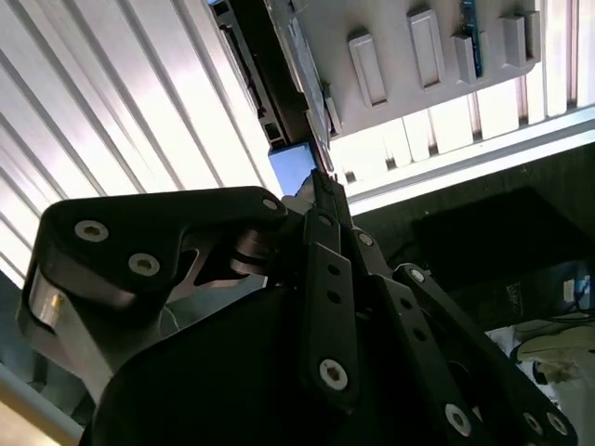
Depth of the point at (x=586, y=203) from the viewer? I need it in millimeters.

1274 millimeters

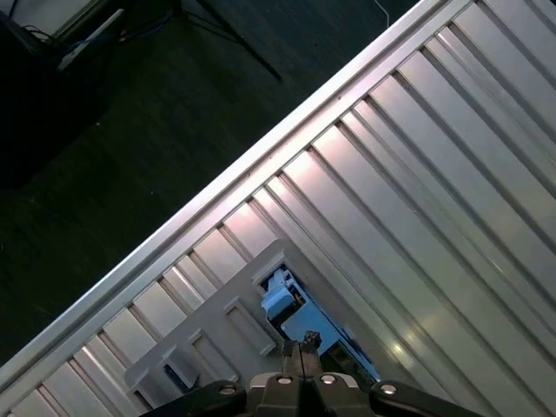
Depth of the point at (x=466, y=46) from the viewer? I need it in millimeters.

354 millimeters

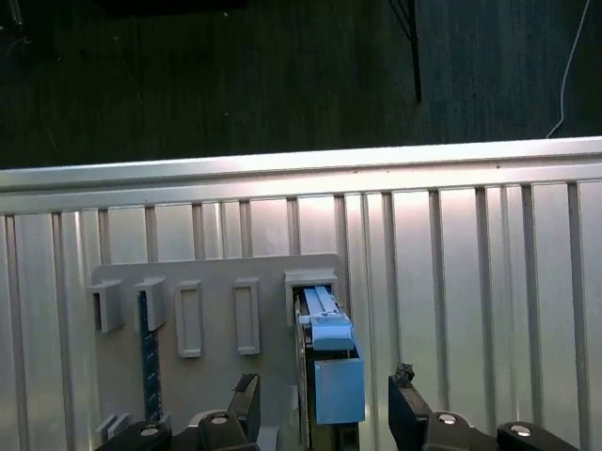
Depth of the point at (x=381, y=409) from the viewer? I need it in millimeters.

312 millimeters

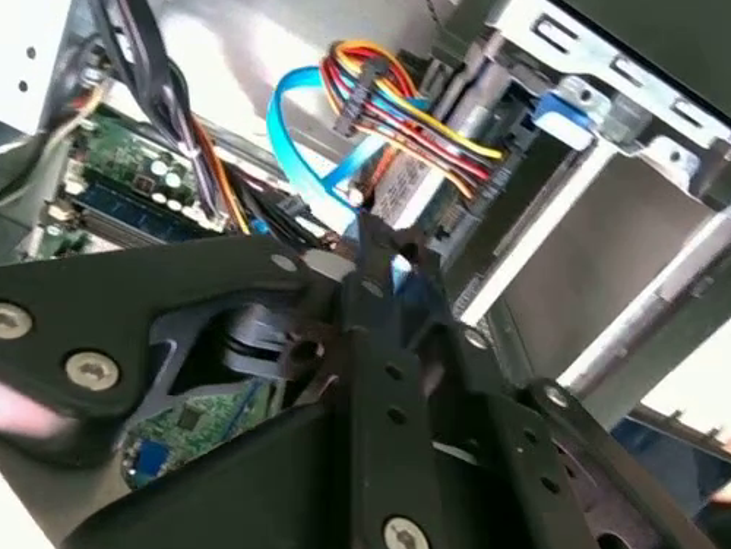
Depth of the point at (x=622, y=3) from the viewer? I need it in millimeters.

144 millimeters

